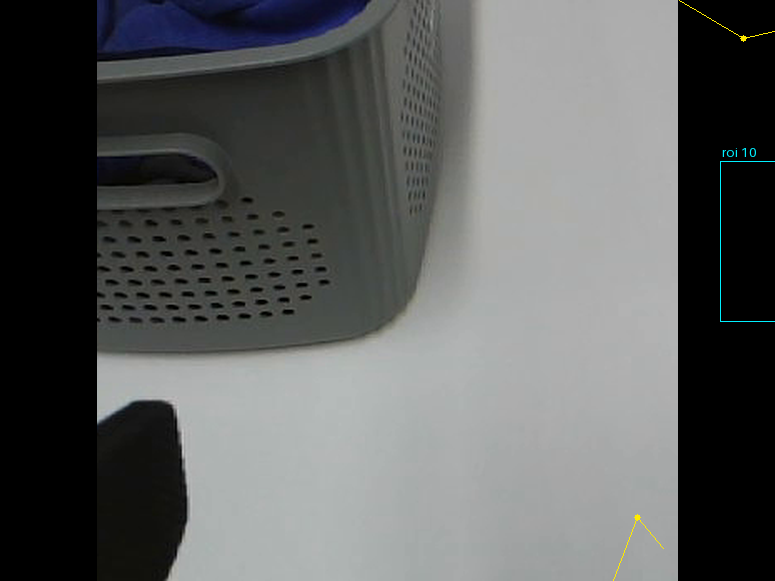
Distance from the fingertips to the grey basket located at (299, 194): 9.2 inches.
